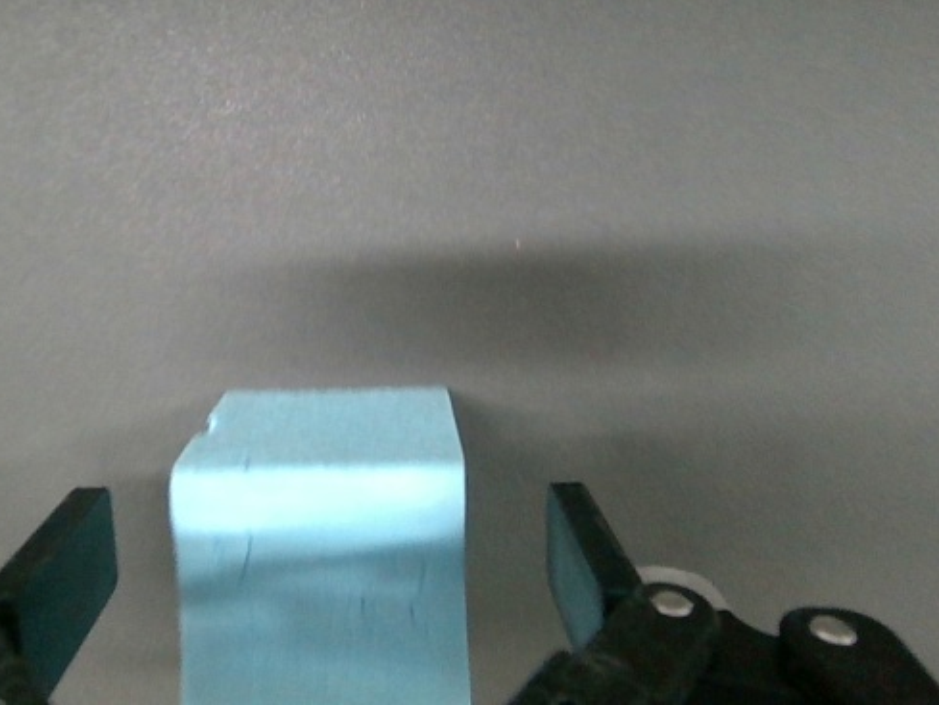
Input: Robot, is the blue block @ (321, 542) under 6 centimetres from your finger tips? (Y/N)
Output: Y
